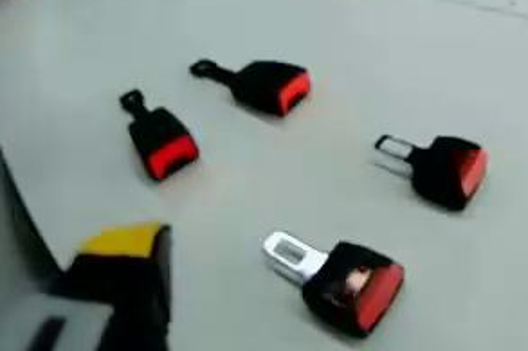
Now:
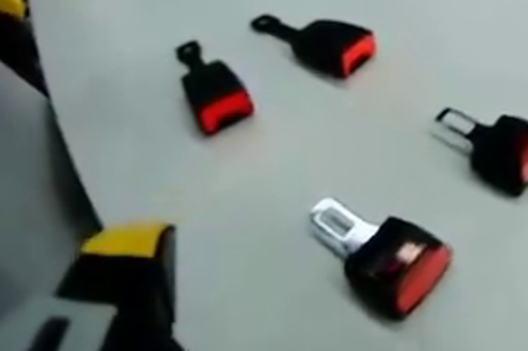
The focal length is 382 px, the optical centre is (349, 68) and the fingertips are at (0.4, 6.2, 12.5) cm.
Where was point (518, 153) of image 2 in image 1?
[456, 171]
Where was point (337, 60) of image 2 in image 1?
[275, 99]
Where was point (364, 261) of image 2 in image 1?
[321, 286]
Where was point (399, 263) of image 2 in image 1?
[353, 285]
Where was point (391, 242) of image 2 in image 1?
[344, 265]
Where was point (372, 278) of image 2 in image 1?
[330, 301]
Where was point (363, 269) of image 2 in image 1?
[320, 293]
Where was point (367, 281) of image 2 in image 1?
[326, 304]
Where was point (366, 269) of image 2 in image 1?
[323, 293]
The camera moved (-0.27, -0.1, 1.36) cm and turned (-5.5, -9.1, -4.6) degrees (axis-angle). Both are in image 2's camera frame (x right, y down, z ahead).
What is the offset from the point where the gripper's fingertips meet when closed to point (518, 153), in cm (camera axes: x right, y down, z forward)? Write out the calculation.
Match in image 1: (456, 171)
Lens distortion: too large to triangulate
Estimated depth ≈ 23.1 cm
Right of the camera ≈ 11.2 cm
Down from the camera ≈ 5.7 cm
Offset = (right, down, depth) − fingertips = (11.2, 5.7, 23.1) − (0.4, 6.2, 12.5) = (10.8, -0.5, 10.6) cm
Is that point where the fingertips would close? no
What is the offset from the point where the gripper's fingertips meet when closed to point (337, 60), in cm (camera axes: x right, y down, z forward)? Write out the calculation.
Match in image 1: (275, 99)
Lens distortion: small
With the camera's turn undone = (275, 99) rotated by (5.5, 9.1, 4.6) degrees = (336, 59)
Disparity in x = 336 − 337 = -1 px, too small to triangulate
Estimated depth ≈ 33.3 cm
Right of the camera = (x − centre x) × depth / focal length = (337 − 349) × 33.3 / 382 = -1.0 cm
Down from the camera = (y − centre y) × depth / focal length = (60 − 68) × 33.3 / 382 = -0.7 cm
Offset = (right, down, depth) − fingertips = (-1.0, -0.7, 33.3) − (0.4, 6.2, 12.5) = (-1.4, -6.9, 20.8) cm
Is that point where the fingertips would close? no
